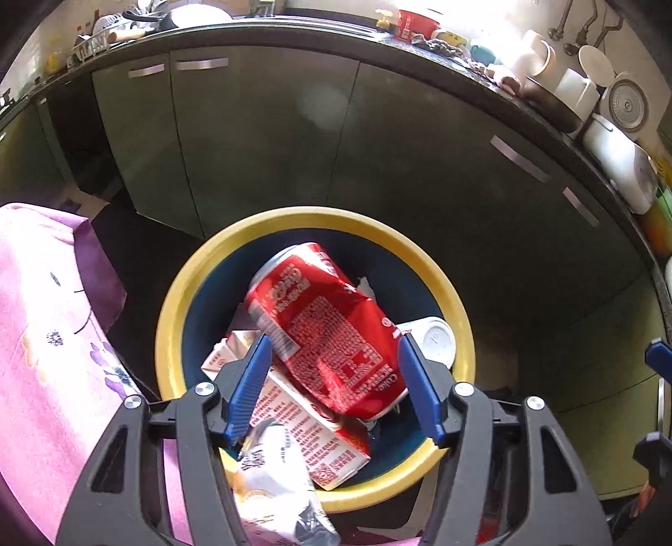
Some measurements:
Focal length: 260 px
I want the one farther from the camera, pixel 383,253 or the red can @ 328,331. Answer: Pixel 383,253
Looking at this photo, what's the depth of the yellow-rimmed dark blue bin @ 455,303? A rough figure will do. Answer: 200 mm
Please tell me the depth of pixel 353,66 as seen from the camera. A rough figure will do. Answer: 303 mm
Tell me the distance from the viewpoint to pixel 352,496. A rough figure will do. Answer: 112 mm
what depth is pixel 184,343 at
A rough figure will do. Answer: 155 mm
